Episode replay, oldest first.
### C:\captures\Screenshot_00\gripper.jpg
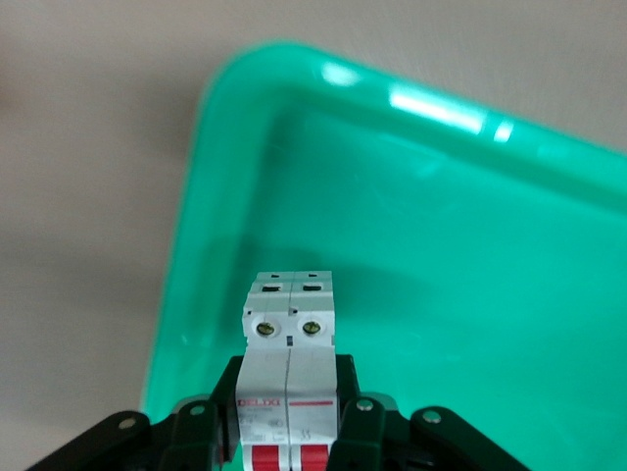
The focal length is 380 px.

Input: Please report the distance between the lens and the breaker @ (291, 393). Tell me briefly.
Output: Around 5.1 in.
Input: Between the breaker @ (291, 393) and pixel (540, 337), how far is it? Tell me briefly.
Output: My estimate is 6.6 in.
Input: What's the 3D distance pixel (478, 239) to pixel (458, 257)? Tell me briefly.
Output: Roughly 0.5 in in a straight line.
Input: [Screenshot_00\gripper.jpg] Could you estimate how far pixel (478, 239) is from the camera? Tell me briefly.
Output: Close to 8.0 in.
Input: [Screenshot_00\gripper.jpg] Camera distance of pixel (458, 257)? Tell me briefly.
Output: It's about 8.2 in away.
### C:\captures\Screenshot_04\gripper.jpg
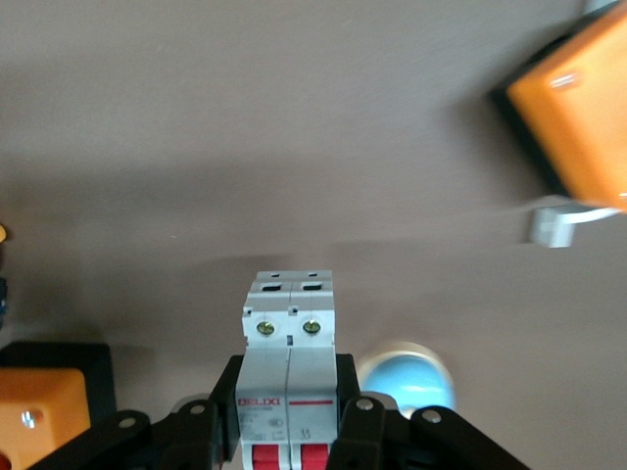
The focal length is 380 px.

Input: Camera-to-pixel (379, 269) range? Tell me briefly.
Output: Somewhere near 9.7 in.
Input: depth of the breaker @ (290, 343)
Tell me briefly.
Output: Its depth is about 5.8 in.
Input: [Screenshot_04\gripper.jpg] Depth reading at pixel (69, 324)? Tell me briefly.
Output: 10.2 in.
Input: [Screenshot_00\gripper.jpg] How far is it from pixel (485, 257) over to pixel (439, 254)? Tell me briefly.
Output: Looks like 1.0 in.
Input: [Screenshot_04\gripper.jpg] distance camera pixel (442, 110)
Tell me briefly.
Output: Roughly 8.7 in.
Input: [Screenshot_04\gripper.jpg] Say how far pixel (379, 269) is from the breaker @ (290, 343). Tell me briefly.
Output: Straight line: 4.4 in.
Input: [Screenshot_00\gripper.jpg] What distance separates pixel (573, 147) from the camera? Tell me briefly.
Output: 6.4 in, roughly.
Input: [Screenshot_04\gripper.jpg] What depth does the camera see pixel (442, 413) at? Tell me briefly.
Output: About 4.2 in from the camera.
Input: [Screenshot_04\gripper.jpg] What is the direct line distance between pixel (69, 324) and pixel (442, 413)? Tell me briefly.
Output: 10.1 in or so.
